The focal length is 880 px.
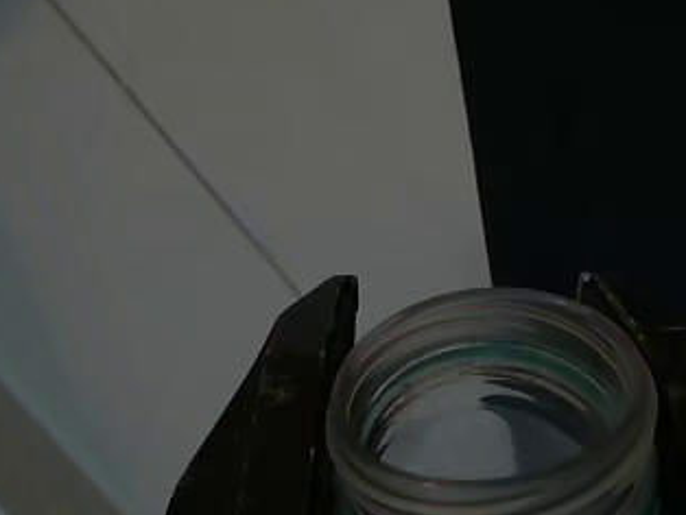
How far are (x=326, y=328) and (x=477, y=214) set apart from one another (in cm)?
58.2

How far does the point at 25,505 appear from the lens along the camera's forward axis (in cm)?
94.2

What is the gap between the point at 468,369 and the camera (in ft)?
0.279

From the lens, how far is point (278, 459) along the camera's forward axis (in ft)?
0.249

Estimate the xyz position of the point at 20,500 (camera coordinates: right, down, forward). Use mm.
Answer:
(-324, 245, 942)

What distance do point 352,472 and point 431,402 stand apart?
0.047 feet

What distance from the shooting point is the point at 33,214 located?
846 millimetres

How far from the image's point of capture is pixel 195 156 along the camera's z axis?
75.1 centimetres

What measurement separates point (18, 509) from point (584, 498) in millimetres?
969

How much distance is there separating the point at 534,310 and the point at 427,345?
0.012 m

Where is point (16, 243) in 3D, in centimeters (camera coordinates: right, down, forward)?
(-30.8, -1.5, 86.7)

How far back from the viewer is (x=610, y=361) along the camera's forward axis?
0.076 metres

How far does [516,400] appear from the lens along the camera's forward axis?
3.32 inches

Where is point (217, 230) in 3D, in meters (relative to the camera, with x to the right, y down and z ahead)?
(-0.106, -0.025, 0.775)

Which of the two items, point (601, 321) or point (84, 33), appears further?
point (84, 33)

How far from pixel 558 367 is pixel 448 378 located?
0.034 ft

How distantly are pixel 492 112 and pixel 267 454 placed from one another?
564mm

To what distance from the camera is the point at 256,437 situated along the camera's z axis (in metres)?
0.079

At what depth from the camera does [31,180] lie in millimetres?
828

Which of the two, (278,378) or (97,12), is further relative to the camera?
(97,12)
